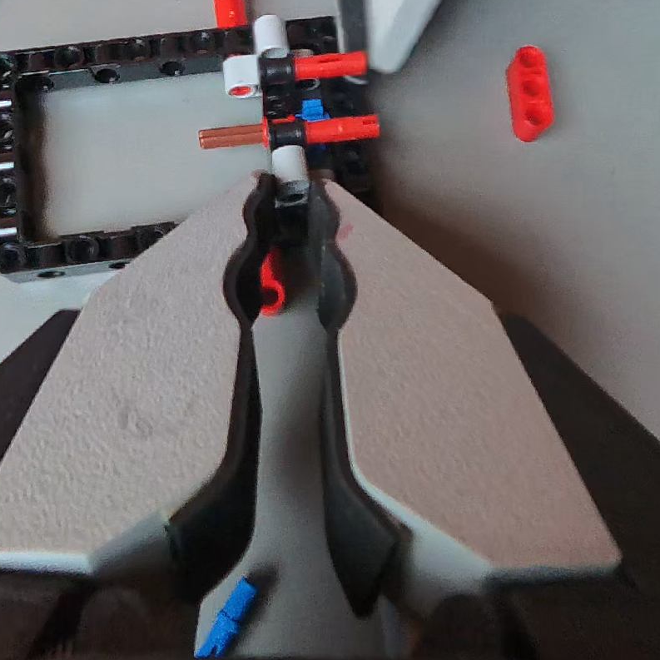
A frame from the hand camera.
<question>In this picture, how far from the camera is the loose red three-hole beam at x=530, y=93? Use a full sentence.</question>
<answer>The loose red three-hole beam at x=530, y=93 lies at roughly 6.6 inches from the camera.</answer>
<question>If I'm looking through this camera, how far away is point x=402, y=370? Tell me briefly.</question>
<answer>Point x=402, y=370 lies at roughly 3.4 inches from the camera.</answer>
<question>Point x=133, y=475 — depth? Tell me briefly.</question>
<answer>The picture puts point x=133, y=475 at a depth of 2.9 inches.</answer>
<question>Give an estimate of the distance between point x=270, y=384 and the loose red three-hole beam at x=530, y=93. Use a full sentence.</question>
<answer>distance from point x=270, y=384 to the loose red three-hole beam at x=530, y=93 is roughly 3.9 inches</answer>
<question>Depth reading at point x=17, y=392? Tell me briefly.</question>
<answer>Point x=17, y=392 appears at a camera distance of 3.2 inches.</answer>
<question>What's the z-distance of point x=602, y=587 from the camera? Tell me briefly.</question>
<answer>Point x=602, y=587 appears at a camera distance of 2.7 inches.</answer>
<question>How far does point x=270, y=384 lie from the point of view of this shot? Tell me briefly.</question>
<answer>The camera's distance to point x=270, y=384 comes out to 6.0 inches.</answer>
